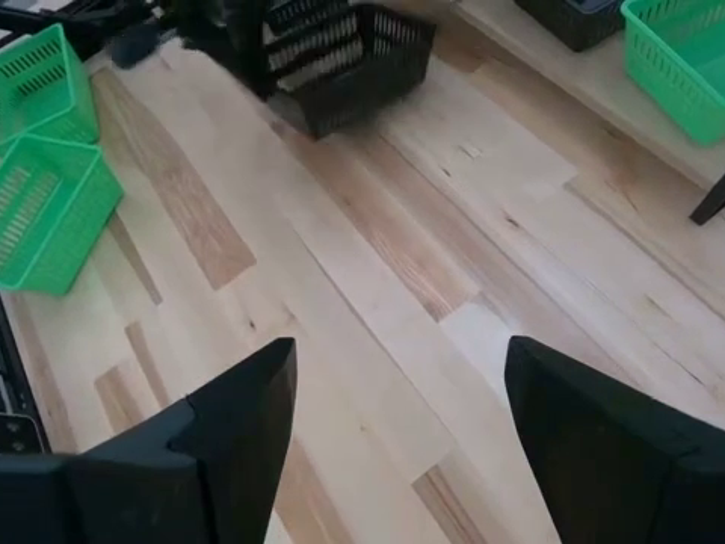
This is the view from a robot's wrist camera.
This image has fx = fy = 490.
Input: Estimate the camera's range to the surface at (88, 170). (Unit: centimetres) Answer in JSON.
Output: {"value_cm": 47.0}
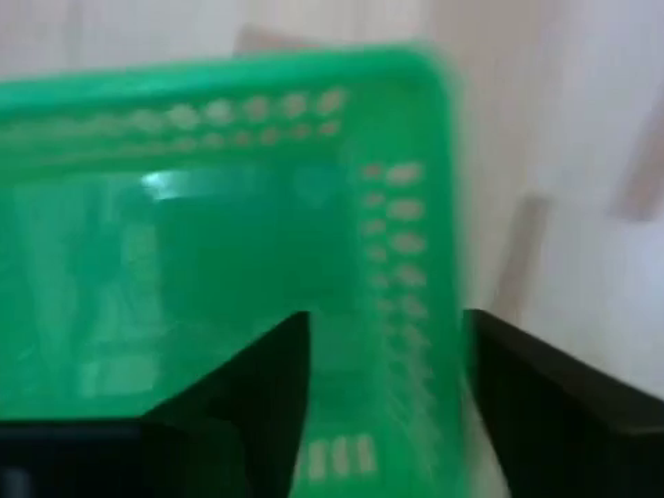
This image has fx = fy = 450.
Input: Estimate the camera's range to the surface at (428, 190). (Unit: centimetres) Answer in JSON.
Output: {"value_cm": 13.4}
